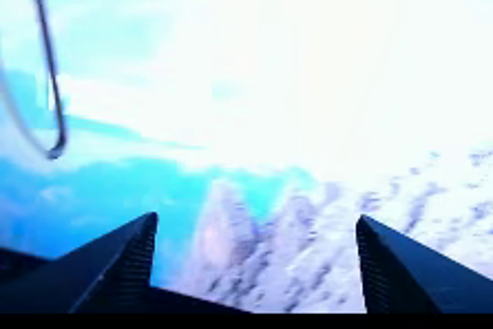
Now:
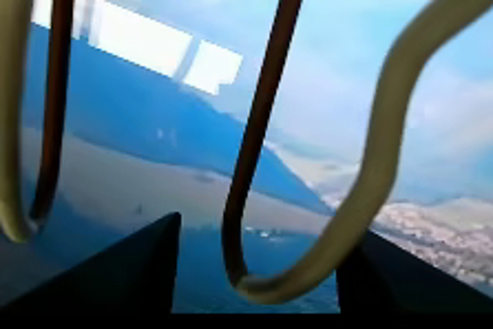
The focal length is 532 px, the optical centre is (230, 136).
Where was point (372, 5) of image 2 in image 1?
[126, 11]
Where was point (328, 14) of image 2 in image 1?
[105, 22]
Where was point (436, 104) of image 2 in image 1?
[171, 59]
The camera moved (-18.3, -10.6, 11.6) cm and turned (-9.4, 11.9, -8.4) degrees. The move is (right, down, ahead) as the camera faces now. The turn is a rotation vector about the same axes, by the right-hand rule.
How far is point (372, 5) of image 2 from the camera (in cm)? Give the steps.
Same point in image 1: (126, 11)
Lens distortion: small
Corrected for the turn = (126, 11) rotated by (9.4, -11.9, 8.4) degrees = (24, -122)
Parallax in x = 24 - 372 = -348 px
Pixels from centre = 24 - 230 = -206 px
Depth = (focal length × move right - pixels from centre × move ahead) / parallax = (532 × (-18.3) - (-206) × 11.6) / (-348) = (-9735.6 - (-2389.6)) / (-348) = -7346 / (-348) = 21.1 cm
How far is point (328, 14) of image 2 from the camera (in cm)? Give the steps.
Same point in image 1: (105, 22)
Lens distortion: small
Corrected for the turn = (105, 22) rotated by (9.4, -11.9, 8.4) degrees = (-2, -114)
Parallax in x = -2 - 328 = -330 px
Pixels from centre = -2 - 230 = -232 px
Depth = (focal length × move right - pixels from centre × move ahead) / parallax = (532 × (-18.3) - (-232) × 11.6) / (-330) = (-9735.6 - (-2691.2)) / (-330) = -7044.4 / (-330) = 21.3 cm
